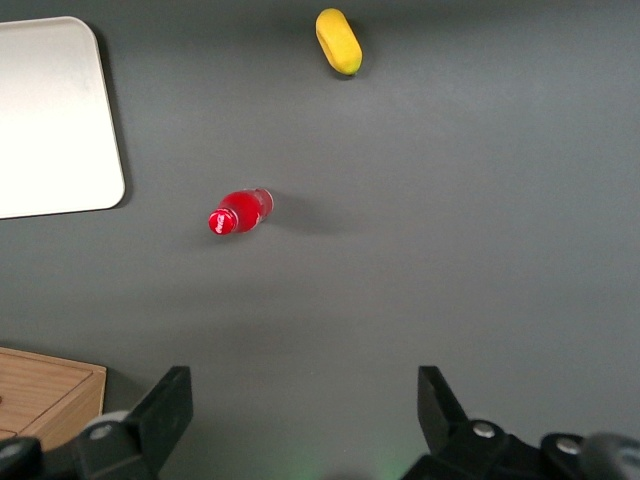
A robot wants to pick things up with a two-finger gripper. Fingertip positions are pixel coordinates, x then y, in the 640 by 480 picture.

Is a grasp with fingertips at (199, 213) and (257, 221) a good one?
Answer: Yes

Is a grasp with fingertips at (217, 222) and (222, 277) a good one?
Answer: No

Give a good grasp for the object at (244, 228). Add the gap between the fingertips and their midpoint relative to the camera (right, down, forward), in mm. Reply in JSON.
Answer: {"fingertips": [[228, 247], [234, 190]], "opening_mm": 68, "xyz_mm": [-108, -25, 449]}

